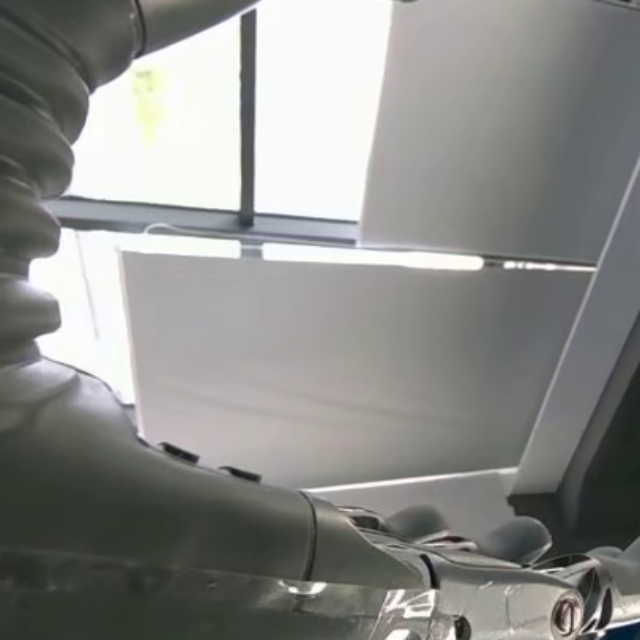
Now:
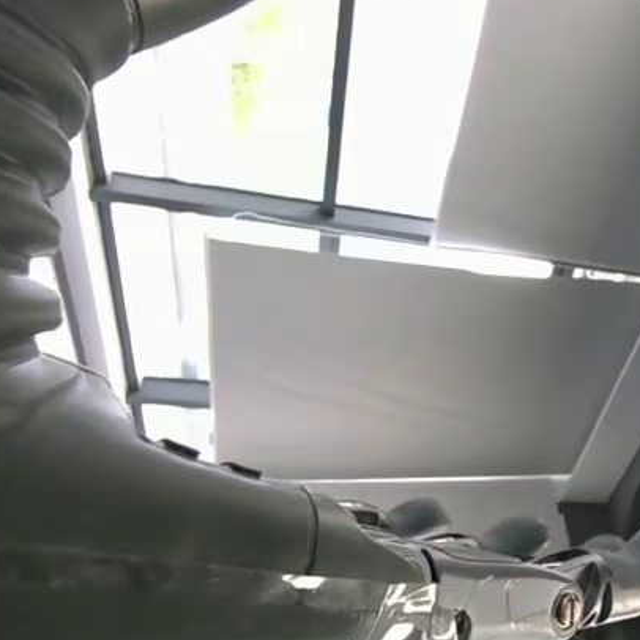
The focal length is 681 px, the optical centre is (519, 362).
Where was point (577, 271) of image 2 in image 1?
[508, 264]
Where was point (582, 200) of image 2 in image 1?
[506, 193]
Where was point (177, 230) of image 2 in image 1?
[86, 249]
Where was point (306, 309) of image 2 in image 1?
[233, 320]
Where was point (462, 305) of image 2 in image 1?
[394, 305]
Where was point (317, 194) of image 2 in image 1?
[234, 203]
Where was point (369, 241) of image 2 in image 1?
[293, 247]
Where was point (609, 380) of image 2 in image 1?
[547, 370]
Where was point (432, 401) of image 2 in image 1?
[372, 404]
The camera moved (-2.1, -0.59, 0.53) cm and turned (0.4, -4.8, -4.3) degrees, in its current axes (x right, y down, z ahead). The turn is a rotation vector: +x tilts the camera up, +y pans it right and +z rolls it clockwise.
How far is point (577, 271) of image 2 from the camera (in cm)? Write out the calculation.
In image 1: (508, 264)
Lens distortion: small
With the camera's turn undone = (508, 264) rotated by (-0.4, 4.8, 4.3) degrees = (572, 270)
Parallax in x = 572 - 577 = -5 px, too small to triangulate
Estimated depth ≈ 247.7 cm
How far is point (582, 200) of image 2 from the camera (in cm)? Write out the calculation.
In image 1: (506, 193)
Lens distortion: small
With the camera's turn undone = (506, 193) rotated by (-0.4, 4.8, 4.3) degrees = (576, 199)
Parallax in x = 576 - 582 = -6 px, too small to triangulate
Estimated depth ≈ 226.7 cm
